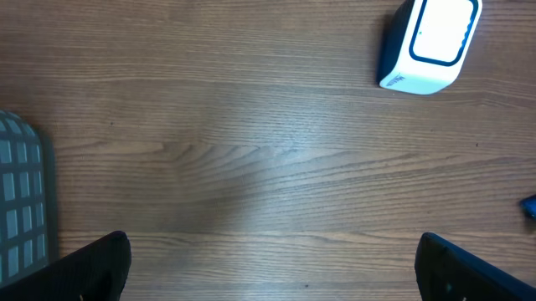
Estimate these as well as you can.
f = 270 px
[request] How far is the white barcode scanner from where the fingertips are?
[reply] 36.9 cm
